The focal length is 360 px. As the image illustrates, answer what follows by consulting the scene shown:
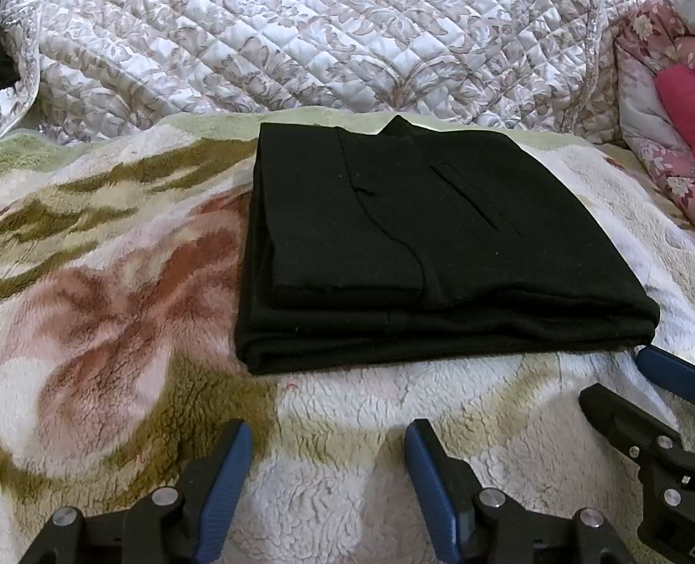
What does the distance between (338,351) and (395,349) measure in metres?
0.021

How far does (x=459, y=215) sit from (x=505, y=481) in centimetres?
12.4

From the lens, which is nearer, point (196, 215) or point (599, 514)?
point (599, 514)

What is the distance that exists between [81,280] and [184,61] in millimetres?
302

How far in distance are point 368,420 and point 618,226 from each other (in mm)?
285

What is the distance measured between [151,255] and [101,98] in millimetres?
305

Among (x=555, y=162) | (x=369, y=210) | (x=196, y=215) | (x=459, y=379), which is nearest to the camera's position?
(x=459, y=379)

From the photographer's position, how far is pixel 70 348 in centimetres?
14.3

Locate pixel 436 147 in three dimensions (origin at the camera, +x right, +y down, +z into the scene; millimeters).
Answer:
(63, -97, 235)

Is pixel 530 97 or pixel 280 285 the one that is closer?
pixel 280 285

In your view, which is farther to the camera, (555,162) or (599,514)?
(555,162)

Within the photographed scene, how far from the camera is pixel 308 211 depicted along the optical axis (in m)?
0.150

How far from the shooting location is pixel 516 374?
0.132 m

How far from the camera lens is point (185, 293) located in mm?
157

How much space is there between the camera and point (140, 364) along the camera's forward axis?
133mm

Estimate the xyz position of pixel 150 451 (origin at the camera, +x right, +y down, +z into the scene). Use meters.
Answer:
(-0.070, 0.058, 0.102)

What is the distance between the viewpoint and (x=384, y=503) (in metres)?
0.095

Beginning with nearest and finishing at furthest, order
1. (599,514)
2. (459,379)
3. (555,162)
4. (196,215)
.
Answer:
1. (599,514)
2. (459,379)
3. (196,215)
4. (555,162)

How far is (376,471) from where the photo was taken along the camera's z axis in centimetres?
10.3

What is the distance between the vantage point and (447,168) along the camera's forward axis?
0.214 m

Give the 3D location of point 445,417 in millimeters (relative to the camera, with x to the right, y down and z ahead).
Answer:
(36, 48, 118)

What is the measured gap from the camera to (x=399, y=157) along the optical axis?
0.216 metres
